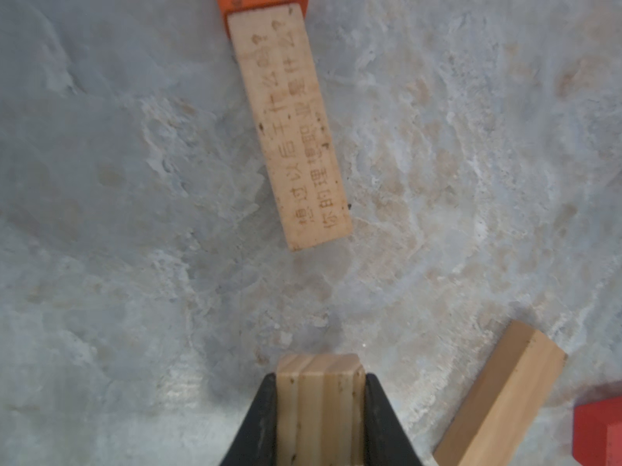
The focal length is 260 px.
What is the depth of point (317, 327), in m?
0.11
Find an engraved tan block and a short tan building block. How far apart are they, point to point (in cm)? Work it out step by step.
Engraved tan block: at (294, 124), depth ≈ 8.9 cm
Short tan building block: at (319, 407), depth ≈ 8.4 cm
Offset in the image plane ≈ 8.7 cm
Depth offset = 8.9 − 8.4 = 0.5 cm
Distance = √(offset in the image plane² + depth offset²) = √(8.7² + 0.5²) = 8.7 cm
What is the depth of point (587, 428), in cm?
14.1
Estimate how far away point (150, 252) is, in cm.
9.6
